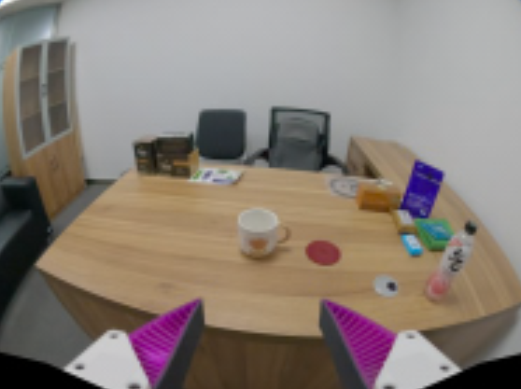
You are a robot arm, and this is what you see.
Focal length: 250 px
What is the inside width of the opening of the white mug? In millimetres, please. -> 82
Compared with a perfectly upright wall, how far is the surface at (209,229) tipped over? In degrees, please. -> 90
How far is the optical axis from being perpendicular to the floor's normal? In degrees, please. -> 29
